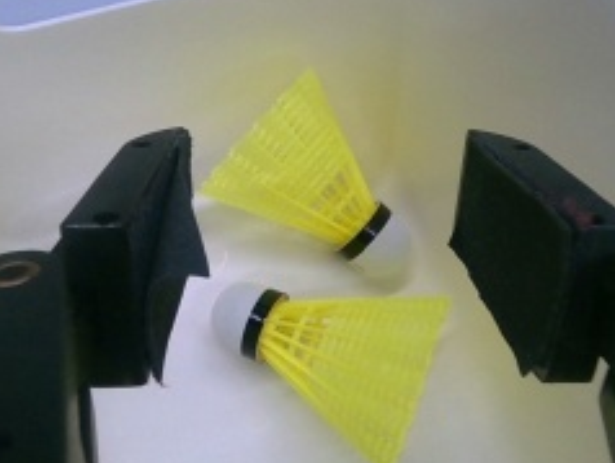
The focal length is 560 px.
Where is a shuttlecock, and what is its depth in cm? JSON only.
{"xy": [347, 345], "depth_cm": 18.5}
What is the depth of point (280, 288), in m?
0.230
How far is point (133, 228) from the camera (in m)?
0.080
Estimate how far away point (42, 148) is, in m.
0.208
